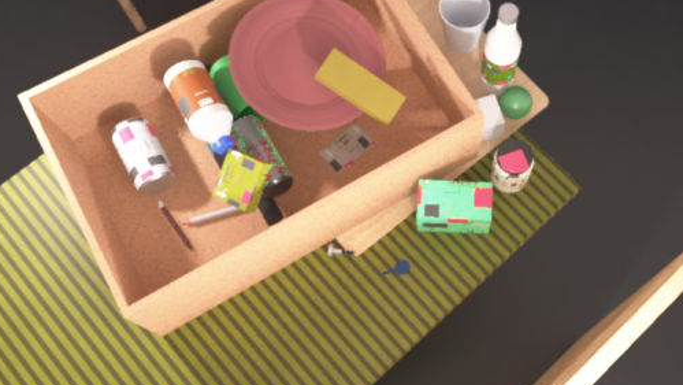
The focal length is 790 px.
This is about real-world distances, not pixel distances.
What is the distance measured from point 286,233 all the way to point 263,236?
1.62 inches

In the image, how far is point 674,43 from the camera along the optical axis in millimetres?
2307

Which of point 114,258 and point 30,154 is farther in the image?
point 30,154

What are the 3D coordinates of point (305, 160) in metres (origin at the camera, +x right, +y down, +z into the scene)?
(-0.060, -0.055, 1.382)

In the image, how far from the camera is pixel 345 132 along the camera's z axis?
1.39 metres

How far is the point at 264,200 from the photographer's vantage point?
1.31 meters

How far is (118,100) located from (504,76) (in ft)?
2.17

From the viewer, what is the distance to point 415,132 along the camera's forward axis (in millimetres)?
1380

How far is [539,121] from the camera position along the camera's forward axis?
226.6 cm

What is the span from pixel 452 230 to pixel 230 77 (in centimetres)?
44.4

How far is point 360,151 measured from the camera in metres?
1.38

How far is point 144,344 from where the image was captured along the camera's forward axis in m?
1.31

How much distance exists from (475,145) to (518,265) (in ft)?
3.02

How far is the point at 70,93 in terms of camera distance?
1.32 metres

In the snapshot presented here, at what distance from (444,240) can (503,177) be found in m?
0.15

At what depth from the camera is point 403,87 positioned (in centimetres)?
141.1

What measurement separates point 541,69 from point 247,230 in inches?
51.49

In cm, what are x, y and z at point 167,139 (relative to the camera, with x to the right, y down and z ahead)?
(-30.0, -9.4, 142.1)

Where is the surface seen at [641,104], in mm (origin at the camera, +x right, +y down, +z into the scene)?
(891, -261, 2252)
